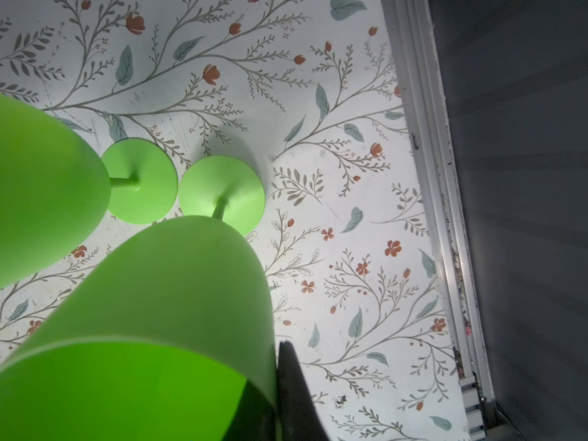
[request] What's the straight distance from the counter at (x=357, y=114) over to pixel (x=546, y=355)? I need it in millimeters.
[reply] approx. 285 millimeters
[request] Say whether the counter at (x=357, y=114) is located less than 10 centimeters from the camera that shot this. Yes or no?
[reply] no
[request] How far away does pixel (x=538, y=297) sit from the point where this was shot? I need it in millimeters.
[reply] approx. 250 millimeters
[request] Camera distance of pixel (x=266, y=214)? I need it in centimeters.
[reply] approx. 23.9 centimeters
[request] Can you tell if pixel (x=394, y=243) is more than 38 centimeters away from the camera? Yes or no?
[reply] no
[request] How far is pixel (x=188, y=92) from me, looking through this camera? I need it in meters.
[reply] approx. 0.214 meters
